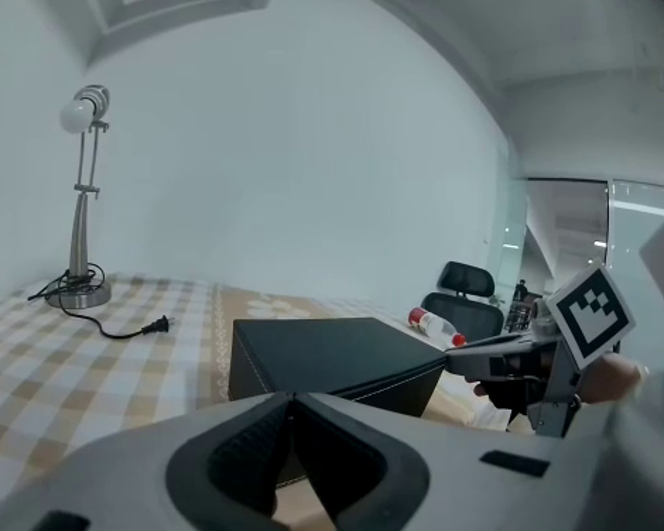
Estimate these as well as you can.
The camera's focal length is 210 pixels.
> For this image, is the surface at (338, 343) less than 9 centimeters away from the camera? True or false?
False.
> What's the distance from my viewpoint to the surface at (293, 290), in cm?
75.3 centimeters, roughly.
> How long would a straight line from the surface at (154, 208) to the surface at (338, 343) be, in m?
Best guess: 0.639 meters.
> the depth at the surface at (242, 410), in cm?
It's 7.3 centimeters away.
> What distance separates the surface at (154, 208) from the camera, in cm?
Roughly 48.0 centimeters from the viewpoint.
